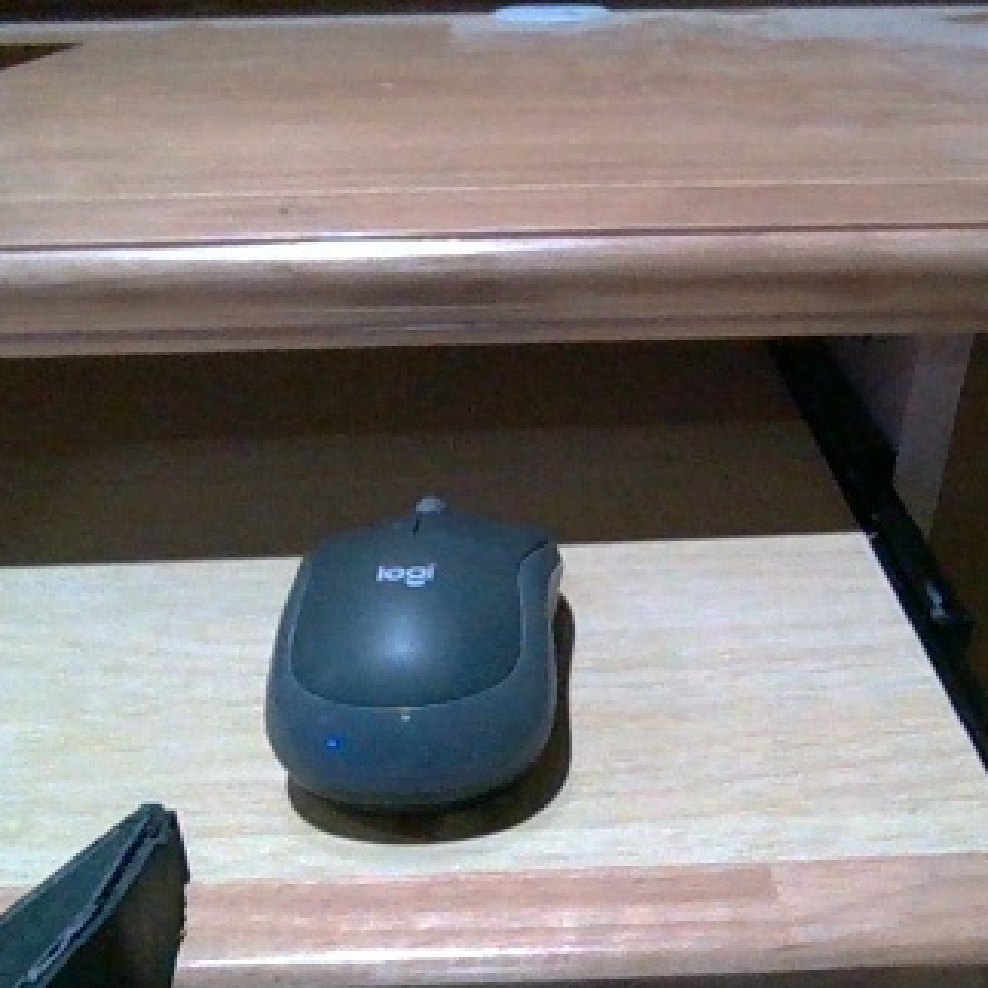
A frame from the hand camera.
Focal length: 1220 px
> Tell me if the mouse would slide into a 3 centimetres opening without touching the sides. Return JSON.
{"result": false}
